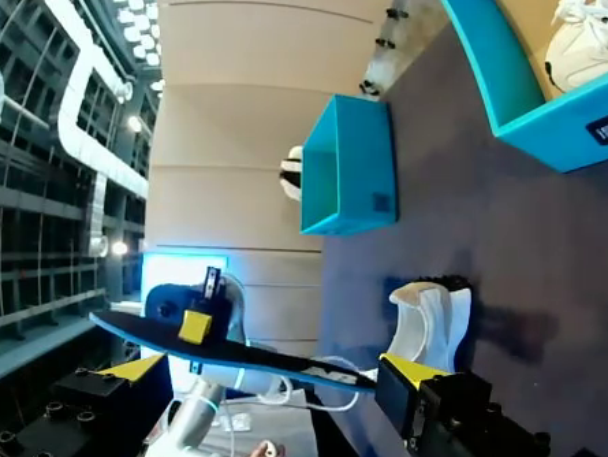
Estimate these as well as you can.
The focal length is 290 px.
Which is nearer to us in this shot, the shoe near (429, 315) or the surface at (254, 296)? The shoe near (429, 315)
